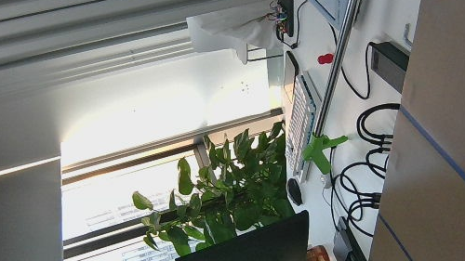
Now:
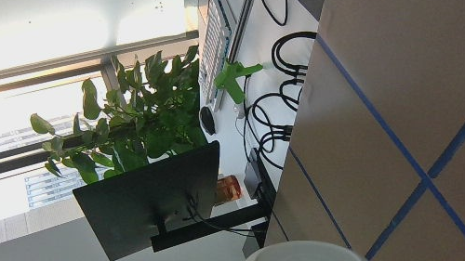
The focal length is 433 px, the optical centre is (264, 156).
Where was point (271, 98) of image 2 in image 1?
[357, 167]
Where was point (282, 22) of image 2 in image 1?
[365, 96]
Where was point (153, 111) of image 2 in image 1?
[241, 185]
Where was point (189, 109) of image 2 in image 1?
[275, 181]
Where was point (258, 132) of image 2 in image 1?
[345, 200]
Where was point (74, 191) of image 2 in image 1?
[177, 260]
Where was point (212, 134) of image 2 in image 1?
[299, 204]
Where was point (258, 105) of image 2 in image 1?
[344, 174]
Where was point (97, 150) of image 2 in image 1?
[190, 223]
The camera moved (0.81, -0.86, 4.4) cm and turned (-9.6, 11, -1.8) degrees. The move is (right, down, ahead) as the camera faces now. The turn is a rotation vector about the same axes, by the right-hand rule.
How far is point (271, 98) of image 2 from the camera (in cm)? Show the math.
In image 1: (357, 167)
Lens distortion: small
Corrected for the turn = (357, 167) rotated by (9.6, -11, 1.8) degrees = (274, 96)
Parallax in x = 274 - 271 = 3 px, too small to triangulate
Estimated depth ≈ 95.9 cm
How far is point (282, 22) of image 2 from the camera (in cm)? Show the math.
In image 1: (365, 96)
Lens distortion: small
Corrected for the turn = (365, 96) rotated by (9.6, -11, 1.8) degrees = (285, 24)
Parallax in x = 285 - 282 = 3 px, too small to triangulate
Estimated depth ≈ 80.7 cm
